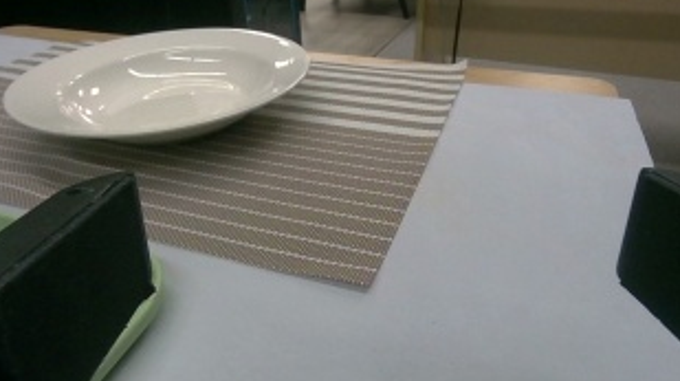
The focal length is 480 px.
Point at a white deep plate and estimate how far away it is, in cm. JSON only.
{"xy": [157, 82], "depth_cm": 40.2}
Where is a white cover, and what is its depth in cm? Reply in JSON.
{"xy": [498, 296], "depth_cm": 20.9}
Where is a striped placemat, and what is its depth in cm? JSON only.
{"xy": [269, 186], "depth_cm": 28.6}
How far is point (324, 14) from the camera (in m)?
3.447
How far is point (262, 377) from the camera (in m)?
0.179
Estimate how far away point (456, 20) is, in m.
1.478
